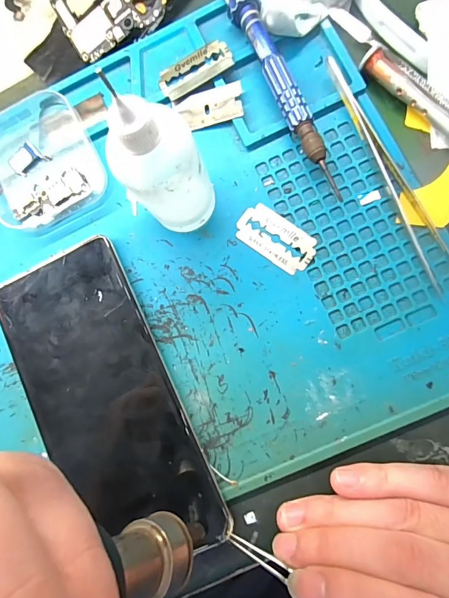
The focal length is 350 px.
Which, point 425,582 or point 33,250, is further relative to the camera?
point 33,250

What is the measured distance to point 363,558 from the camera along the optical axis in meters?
0.135

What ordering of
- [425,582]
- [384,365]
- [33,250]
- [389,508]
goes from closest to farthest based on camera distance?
[425,582] → [389,508] → [384,365] → [33,250]

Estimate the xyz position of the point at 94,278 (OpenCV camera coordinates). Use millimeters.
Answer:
(-68, -11, 186)

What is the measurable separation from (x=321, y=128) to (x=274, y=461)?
17.3 cm

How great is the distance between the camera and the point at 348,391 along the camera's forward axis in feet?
0.566

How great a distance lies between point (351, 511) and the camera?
15.3cm

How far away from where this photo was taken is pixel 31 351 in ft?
0.614

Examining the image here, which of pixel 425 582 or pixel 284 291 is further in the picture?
pixel 284 291

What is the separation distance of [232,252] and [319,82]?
106mm

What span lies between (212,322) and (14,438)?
123mm

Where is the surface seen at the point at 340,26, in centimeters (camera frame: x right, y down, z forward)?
(6.2, -14.6, 19.0)

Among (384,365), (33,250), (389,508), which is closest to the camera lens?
(389,508)

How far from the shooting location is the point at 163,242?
19.3 centimetres

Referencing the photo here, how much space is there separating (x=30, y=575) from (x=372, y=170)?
7.94 inches

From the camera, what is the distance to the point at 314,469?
17.2 cm

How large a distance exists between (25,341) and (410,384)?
19.6 cm

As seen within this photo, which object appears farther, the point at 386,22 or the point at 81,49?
the point at 81,49

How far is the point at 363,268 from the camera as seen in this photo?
0.179 m

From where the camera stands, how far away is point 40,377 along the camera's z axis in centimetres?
18.5

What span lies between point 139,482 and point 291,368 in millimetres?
93

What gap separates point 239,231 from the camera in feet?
0.618

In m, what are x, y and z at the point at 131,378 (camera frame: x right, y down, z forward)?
(-0.046, 0.040, 0.178)
